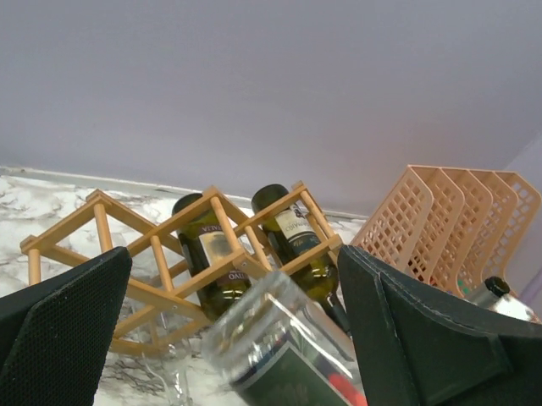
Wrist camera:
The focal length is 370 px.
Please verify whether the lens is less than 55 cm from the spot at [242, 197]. No.
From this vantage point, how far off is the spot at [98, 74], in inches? 24.8 in.
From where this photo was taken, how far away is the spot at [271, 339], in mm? 263 mm.
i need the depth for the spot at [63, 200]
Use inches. 27.6 in.
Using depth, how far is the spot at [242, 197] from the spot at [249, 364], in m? 0.643 m.
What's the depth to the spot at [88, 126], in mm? 693 mm.
